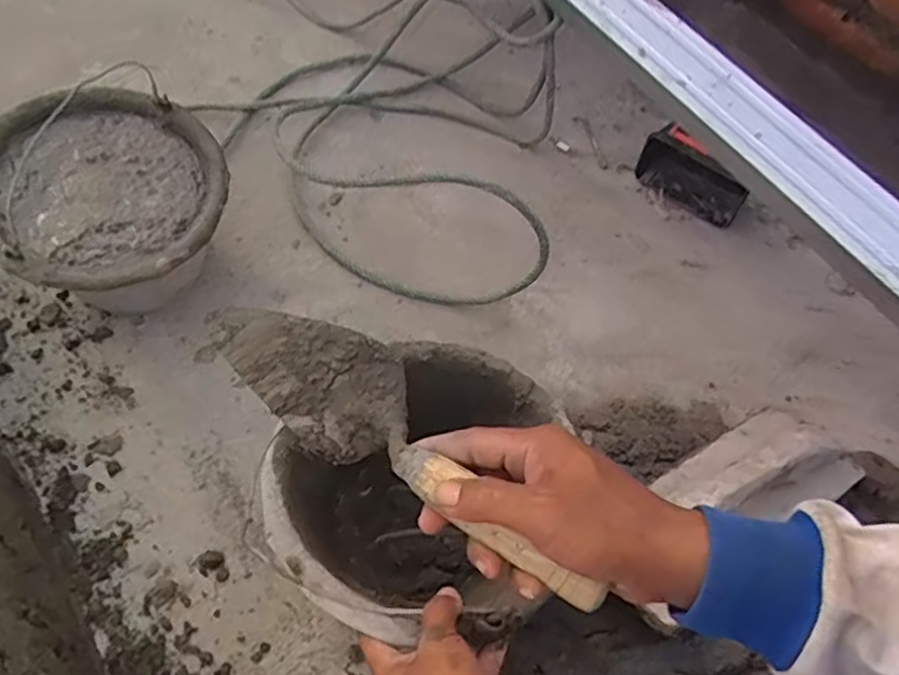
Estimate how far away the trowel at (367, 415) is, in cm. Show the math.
Endpoints: (213, 314), (601, 603)
True span ≈ 29.7 cm
Span in pixels = sqrt((601 - 213)^2 + (603 - 314)^2) = 484 px
Focal length ≈ 690 px
Distance from the camera = focal length * true span / span in pixels = 690 * 29.7 / 484 = 42.3 cm
